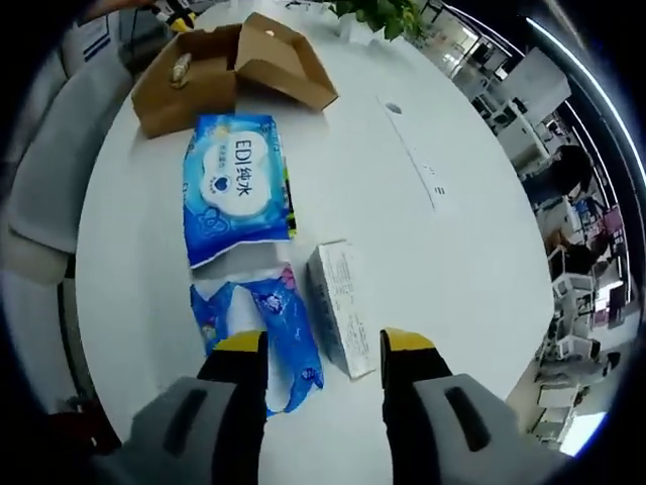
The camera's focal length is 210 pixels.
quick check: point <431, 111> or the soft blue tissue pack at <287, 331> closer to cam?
soft blue tissue pack at <287, 331>
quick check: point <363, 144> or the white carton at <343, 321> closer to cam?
white carton at <343, 321>
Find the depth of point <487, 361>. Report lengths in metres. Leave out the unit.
0.247
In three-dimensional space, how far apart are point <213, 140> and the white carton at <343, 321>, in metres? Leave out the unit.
0.236
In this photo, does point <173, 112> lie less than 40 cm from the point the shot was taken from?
Yes.
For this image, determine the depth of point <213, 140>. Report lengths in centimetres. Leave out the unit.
20.7
